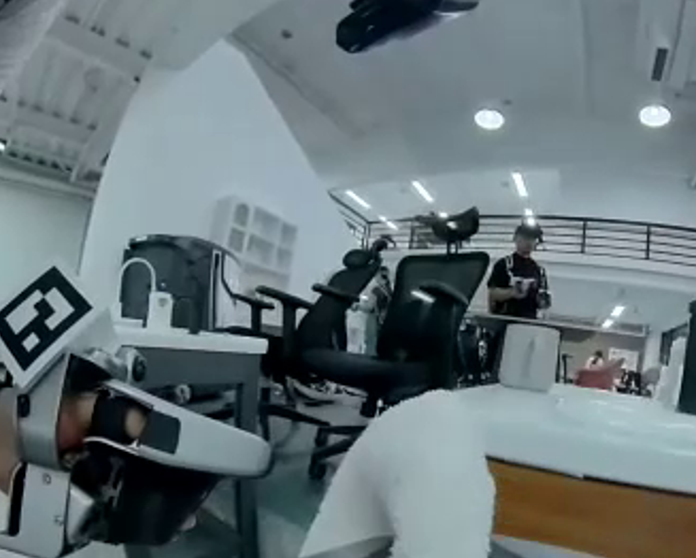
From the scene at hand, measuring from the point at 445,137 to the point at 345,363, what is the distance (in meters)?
7.731

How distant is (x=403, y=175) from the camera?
912.5 centimetres

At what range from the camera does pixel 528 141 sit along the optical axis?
21.830ft

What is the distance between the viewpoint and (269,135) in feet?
15.123

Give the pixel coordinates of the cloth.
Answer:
[420, 486]

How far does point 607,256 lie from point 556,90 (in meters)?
3.539

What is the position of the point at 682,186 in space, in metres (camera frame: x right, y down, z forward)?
(6.879, -2.652, 4.758)

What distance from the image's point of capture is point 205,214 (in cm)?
376.1

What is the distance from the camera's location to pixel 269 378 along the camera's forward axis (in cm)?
172.4

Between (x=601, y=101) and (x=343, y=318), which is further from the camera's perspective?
(x=601, y=101)

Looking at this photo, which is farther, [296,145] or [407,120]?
[407,120]

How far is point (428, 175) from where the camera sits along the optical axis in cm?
877.5

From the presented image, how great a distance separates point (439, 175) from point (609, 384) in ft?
21.717

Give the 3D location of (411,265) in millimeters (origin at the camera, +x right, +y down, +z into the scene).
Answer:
(361, -87, 1864)

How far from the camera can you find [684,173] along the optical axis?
4.800m

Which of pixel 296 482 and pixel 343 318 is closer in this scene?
pixel 296 482

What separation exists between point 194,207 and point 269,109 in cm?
188.6

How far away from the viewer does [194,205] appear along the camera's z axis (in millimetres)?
3637
